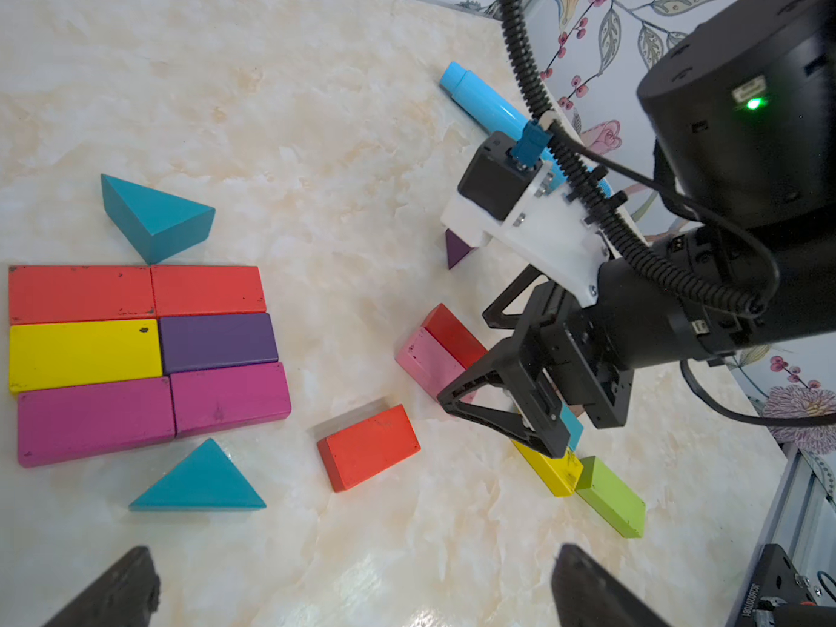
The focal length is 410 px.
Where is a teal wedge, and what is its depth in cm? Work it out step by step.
Position in the image: (158, 216)
Edge pixels: (139, 254), (159, 191)
Size in the image = sqrt((159 - 139)**2 + (254 - 191)**2) = 66 px
Actual size ~ 3.5 cm
Distance = focal length * actual size / size in the image = 410 * 3.5 / 66 = 21.7 cm
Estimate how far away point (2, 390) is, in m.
0.184
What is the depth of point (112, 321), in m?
0.203
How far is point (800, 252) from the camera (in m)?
0.149
